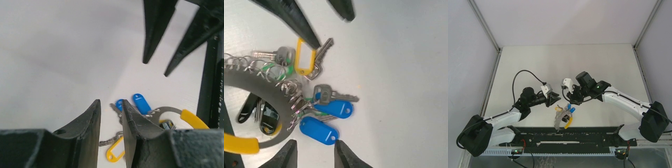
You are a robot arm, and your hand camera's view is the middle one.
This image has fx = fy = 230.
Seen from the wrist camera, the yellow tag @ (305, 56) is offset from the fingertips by twelve millimetres to the left.
